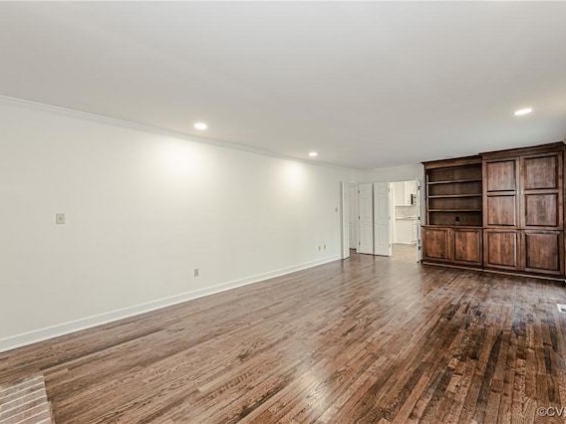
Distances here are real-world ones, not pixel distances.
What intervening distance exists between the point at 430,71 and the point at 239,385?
3026 millimetres

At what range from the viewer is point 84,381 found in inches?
92.0

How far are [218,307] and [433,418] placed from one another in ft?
9.50

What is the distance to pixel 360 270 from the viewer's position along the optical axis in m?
6.34

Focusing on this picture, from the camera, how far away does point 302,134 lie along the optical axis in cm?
443

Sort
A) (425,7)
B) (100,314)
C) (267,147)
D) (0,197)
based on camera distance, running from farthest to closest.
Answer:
(267,147)
(100,314)
(0,197)
(425,7)

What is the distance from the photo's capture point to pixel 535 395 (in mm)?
2067

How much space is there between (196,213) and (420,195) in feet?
19.0

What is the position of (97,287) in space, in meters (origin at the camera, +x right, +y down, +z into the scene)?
(-2.27, 0.92, 3.48)

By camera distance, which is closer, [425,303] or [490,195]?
[425,303]

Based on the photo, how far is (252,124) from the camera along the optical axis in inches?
153

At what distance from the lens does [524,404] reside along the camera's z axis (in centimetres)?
197

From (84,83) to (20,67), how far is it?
43cm

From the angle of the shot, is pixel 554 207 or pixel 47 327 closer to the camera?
pixel 47 327

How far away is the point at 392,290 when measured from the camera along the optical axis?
4.77 metres

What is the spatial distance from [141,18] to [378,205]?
7.46 meters

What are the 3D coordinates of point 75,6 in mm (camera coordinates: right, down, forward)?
(-1192, -1180, 1631)

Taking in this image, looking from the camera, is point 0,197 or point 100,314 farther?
point 100,314

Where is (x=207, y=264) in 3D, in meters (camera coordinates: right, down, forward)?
(-1.23, 0.85, 4.65)

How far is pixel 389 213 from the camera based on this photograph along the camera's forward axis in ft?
26.3

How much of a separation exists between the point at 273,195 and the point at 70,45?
415 cm

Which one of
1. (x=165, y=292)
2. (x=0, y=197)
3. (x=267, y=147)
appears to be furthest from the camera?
(x=267, y=147)

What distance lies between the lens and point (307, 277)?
5765mm
